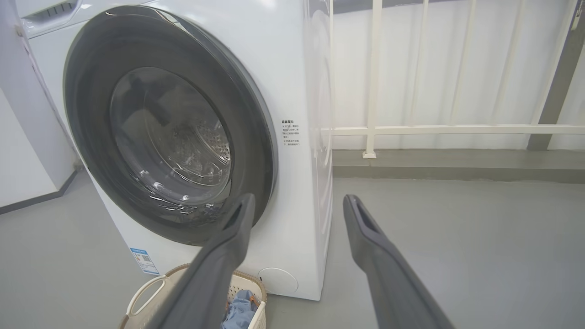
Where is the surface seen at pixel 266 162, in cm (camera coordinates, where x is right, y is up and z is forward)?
(-3.9, 0.2, 36.7)

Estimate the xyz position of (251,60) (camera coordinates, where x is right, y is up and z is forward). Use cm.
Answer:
(-5.9, 15.8, 34.2)

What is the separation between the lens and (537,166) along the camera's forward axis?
3.056 ft

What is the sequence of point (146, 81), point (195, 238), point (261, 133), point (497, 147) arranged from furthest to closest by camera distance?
point (497, 147) → point (195, 238) → point (146, 81) → point (261, 133)

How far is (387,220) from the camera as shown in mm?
841

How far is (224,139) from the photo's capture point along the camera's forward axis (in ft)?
1.47

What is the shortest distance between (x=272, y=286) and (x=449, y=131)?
40.96 inches

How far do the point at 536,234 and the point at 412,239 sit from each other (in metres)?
0.40

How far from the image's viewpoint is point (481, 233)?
0.72 metres

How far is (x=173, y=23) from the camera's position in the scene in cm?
31.4

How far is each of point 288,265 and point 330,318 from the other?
0.17m

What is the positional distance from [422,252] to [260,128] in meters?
0.65

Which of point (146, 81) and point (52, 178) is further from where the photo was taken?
point (52, 178)

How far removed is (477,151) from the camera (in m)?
1.12

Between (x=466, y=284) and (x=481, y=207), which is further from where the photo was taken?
(x=481, y=207)

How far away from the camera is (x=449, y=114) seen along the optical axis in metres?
1.04

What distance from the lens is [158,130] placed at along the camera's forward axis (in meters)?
0.49

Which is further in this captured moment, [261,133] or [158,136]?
[158,136]

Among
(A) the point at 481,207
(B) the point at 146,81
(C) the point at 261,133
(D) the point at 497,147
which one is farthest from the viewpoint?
(D) the point at 497,147

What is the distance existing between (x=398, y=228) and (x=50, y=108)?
83.24 inches

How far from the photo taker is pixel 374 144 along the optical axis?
123.5 centimetres

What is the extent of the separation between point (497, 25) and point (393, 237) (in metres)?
0.94

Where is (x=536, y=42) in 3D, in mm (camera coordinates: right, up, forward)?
(975, 481, 821)
